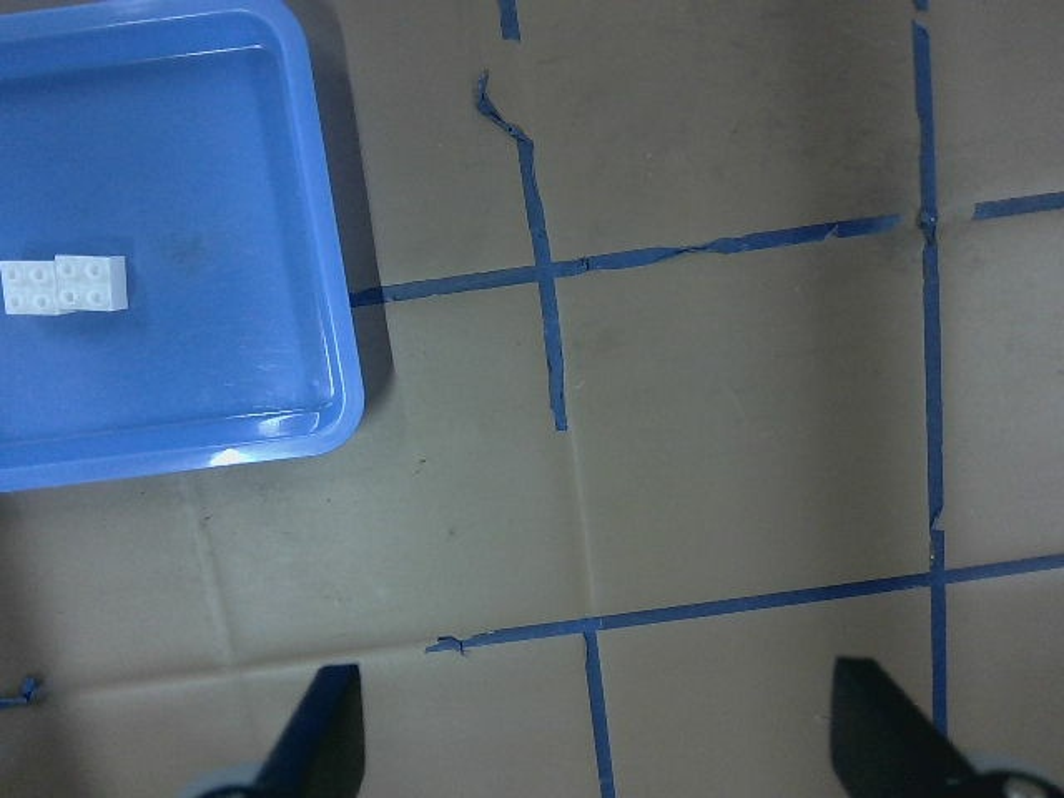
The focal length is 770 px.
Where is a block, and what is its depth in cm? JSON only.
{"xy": [90, 283], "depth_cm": 45.2}
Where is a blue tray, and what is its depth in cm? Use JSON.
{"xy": [160, 142], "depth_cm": 45.5}
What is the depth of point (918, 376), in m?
0.495
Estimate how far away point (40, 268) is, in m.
0.450
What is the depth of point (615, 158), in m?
0.463
